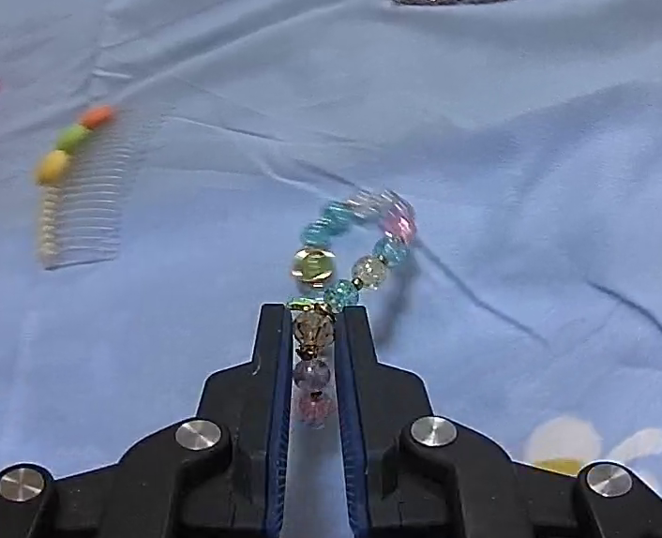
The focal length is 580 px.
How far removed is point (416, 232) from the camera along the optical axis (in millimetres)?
163

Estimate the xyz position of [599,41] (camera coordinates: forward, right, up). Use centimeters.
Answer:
(16.7, 9.1, 7.2)

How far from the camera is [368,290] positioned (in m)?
0.161

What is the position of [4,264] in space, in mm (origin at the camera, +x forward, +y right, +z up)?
(231, -146, -3)

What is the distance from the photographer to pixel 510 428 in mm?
127

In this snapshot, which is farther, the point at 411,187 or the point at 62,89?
the point at 62,89

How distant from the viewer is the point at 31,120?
28.2 cm

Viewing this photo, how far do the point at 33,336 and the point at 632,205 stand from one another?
210 mm

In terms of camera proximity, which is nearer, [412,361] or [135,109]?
[412,361]

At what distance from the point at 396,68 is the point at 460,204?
0.066m

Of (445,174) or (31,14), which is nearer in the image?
(445,174)

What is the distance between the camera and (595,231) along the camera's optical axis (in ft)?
0.464

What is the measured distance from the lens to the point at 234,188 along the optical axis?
199 mm

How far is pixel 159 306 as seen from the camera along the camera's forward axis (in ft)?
0.613

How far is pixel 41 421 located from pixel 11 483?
0.130 m

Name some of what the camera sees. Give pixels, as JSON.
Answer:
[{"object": "pastel glass-bead bracelet", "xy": [349, 247]}]

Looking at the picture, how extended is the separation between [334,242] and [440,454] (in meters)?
0.100

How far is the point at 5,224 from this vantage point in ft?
0.809
